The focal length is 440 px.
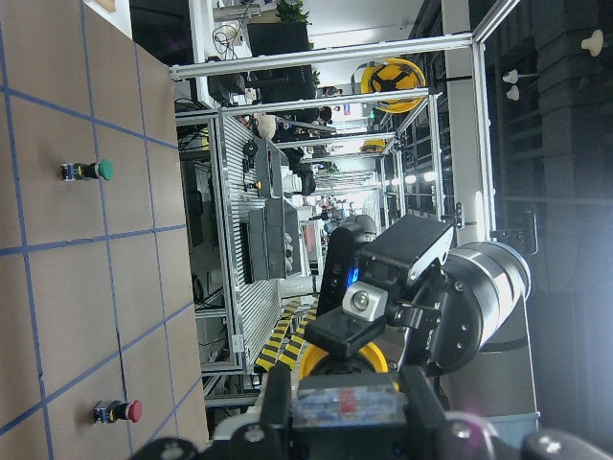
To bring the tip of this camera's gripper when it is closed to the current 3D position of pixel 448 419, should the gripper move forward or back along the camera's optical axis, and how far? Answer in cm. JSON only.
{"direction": "back", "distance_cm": 4.3}

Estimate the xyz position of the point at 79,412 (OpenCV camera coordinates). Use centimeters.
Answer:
(-40.5, 31.8, 78.0)

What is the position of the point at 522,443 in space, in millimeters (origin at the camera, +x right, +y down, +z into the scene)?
(51, 51, 107)

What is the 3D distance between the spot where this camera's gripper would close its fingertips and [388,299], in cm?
7.7

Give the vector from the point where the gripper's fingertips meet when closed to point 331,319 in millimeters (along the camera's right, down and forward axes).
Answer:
(0, -11, 77)

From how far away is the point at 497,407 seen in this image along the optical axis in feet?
1.295

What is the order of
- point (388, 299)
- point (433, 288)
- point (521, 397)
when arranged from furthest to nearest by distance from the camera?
point (521, 397) > point (433, 288) > point (388, 299)

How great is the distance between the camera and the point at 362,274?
9.20 inches

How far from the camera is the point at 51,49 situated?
30.66 inches

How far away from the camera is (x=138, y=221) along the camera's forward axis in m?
1.070

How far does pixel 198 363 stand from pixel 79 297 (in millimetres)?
679

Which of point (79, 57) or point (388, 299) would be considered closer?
point (388, 299)

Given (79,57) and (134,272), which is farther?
(134,272)

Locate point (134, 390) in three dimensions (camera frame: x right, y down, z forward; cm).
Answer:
(-38.7, 35.2, 98.6)

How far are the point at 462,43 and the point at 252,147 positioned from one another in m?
1.160

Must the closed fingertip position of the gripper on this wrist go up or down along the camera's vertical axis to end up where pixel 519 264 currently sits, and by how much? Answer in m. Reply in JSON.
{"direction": "up", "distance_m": 0.025}

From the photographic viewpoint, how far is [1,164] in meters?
0.646

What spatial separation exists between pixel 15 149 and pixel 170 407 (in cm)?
77.7

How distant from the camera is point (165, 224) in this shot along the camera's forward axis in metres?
1.234

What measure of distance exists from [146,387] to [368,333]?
38.00 inches

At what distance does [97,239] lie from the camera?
2.908ft

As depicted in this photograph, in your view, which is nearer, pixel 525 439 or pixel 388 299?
pixel 525 439

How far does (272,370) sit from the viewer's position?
0.501ft

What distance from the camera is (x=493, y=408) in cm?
39.5

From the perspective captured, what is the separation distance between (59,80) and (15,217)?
285 mm

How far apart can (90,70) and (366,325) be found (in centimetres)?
91.7

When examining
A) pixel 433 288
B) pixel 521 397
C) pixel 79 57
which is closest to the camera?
pixel 433 288
